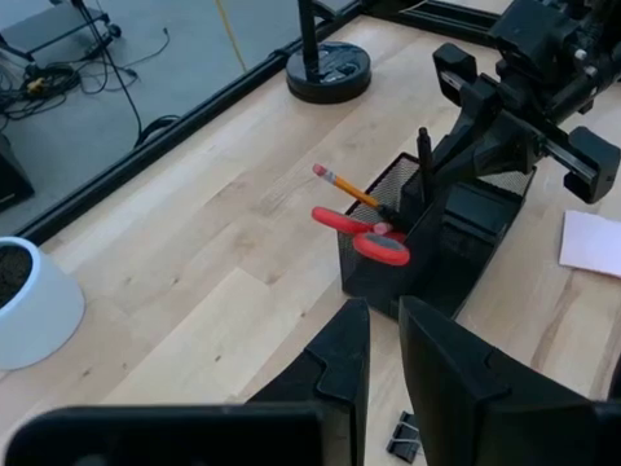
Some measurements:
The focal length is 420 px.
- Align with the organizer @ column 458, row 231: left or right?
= right
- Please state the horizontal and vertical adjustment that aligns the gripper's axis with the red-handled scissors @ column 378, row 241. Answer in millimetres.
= 14 right, 39 down
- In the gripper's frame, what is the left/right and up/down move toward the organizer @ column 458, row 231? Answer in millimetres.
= 107 right, 81 down
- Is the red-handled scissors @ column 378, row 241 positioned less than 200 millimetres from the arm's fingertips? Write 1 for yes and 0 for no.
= 1
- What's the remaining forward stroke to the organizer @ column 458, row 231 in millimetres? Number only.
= 299
